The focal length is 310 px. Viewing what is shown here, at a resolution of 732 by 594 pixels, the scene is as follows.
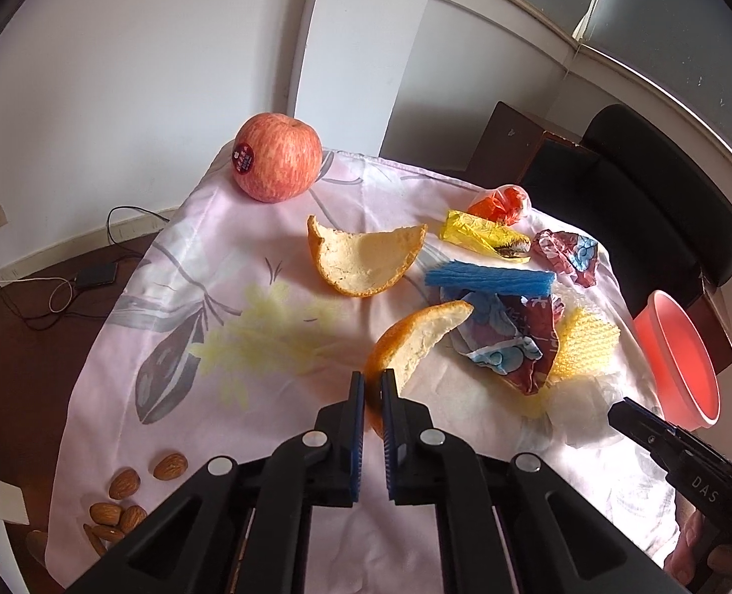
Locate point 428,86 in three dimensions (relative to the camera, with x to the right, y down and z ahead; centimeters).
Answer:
(22.8, -79.1, 93.4)

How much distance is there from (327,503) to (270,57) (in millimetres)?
873

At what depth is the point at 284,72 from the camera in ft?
2.072

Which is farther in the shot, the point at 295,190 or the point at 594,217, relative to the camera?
the point at 594,217

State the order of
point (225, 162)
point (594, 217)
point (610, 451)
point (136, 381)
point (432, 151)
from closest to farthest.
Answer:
point (136, 381) → point (610, 451) → point (225, 162) → point (594, 217) → point (432, 151)

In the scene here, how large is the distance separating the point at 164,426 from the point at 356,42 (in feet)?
2.600

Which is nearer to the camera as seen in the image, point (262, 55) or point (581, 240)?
point (581, 240)

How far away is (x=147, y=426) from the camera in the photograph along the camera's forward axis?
12.4 cm

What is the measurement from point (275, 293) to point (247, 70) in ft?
2.411

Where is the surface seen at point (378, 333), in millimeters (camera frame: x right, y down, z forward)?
(8, 24, 199)

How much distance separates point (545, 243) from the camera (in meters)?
0.280

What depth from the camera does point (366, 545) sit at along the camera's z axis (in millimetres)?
116

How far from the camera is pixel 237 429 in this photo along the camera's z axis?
140 millimetres

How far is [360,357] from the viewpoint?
186 mm

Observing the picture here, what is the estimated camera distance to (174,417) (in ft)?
0.436

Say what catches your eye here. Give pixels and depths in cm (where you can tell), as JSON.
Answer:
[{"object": "orange peel", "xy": [416, 343], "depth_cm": 13.7}, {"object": "yellow wrapper", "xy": [480, 234], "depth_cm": 26.9}, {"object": "blue foam strip", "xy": [490, 279], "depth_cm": 19.8}, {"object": "black chair", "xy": [665, 204]}, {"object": "red apple", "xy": [276, 164], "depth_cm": 22.0}, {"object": "red-blue wrapper", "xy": [510, 343], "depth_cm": 19.0}]

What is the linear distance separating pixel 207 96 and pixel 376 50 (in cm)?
44.4

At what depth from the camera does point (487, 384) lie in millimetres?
194
